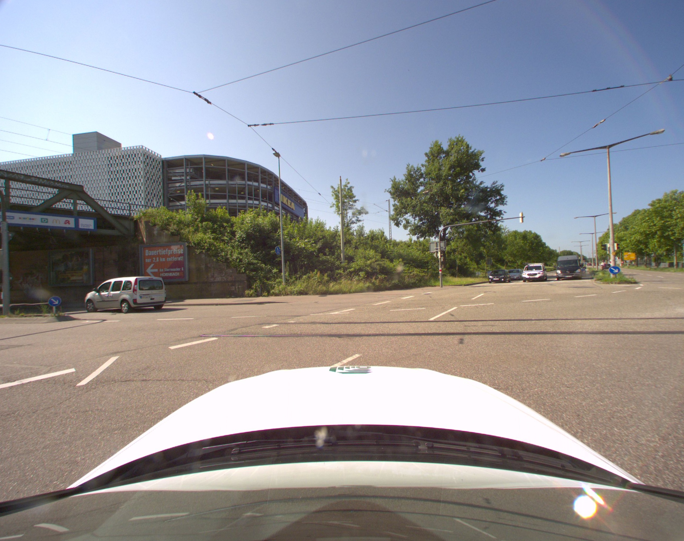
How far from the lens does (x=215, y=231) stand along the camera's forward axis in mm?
21807

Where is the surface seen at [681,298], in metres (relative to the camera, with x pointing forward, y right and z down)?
(9.72, 12.73, 1.09)

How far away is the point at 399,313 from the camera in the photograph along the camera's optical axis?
9100 mm

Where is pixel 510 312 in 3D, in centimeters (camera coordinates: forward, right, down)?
(829, 531, 139)

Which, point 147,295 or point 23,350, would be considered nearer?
point 23,350

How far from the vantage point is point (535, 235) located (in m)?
73.2

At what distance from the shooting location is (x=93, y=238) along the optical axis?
845 inches

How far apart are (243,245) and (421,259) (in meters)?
21.0

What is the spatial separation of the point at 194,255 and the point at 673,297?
83.6 ft

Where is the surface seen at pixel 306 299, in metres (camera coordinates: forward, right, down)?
(15.77, -2.51, 1.88)

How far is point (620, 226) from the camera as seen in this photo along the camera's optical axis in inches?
2978

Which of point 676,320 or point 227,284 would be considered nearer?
point 676,320

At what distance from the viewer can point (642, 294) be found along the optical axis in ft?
37.1

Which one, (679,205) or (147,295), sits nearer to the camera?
(147,295)

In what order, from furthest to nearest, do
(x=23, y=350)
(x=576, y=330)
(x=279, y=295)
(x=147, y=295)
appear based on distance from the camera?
(x=279, y=295)
(x=147, y=295)
(x=23, y=350)
(x=576, y=330)

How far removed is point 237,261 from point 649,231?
62.6 meters

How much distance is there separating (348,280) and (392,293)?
13.0ft

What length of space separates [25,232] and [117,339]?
1828cm

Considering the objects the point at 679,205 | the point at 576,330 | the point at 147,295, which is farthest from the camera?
the point at 679,205

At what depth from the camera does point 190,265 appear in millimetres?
18928

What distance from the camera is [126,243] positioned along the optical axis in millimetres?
20093

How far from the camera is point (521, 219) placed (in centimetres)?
2192

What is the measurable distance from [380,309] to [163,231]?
18.3m
